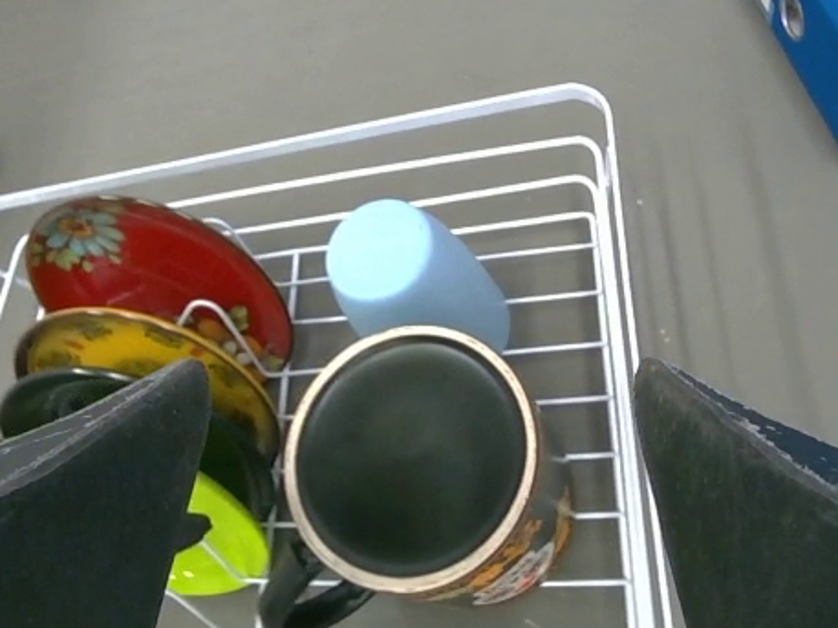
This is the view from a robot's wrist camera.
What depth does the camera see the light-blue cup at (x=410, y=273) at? roughly 31.5 cm
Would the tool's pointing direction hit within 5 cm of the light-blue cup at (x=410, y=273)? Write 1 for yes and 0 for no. 0
